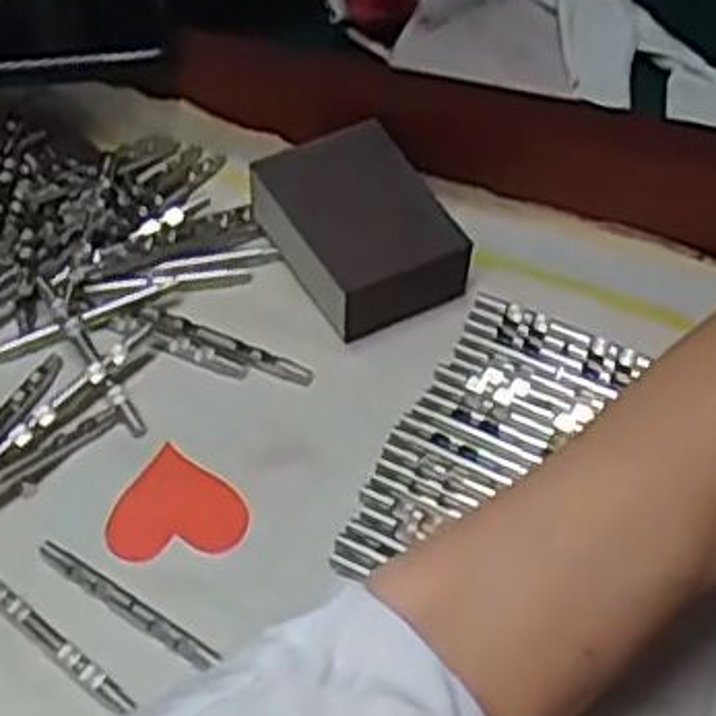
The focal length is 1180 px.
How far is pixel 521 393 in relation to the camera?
0.364 meters

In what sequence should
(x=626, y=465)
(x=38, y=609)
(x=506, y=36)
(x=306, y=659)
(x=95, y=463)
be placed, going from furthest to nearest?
(x=506, y=36) → (x=95, y=463) → (x=38, y=609) → (x=626, y=465) → (x=306, y=659)

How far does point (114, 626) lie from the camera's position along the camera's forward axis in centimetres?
31.3

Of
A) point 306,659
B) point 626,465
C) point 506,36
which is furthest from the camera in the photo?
point 506,36

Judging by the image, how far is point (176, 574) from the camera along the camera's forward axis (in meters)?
0.324

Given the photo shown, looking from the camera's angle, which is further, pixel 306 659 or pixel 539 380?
pixel 539 380

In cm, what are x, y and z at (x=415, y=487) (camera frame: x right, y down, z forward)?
(1.7, 3.8, 34.1)

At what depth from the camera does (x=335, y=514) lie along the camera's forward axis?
1.107 feet

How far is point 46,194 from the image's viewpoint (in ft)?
1.360

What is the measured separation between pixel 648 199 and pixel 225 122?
6.16 inches

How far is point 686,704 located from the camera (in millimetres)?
295

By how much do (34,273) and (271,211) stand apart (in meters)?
0.081

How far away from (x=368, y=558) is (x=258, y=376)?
0.079 metres

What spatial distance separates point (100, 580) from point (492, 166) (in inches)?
7.79

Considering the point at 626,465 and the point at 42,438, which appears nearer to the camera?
the point at 626,465

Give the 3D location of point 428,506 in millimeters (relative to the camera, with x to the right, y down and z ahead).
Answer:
(20, 43, 335)

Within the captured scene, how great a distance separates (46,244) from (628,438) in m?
0.223

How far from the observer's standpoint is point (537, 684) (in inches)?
9.56

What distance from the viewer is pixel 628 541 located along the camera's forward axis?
255mm

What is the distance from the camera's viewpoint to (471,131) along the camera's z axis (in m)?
0.414

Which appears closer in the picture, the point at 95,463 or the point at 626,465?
the point at 626,465

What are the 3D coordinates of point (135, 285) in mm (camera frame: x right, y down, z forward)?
(-75, -24, 399)
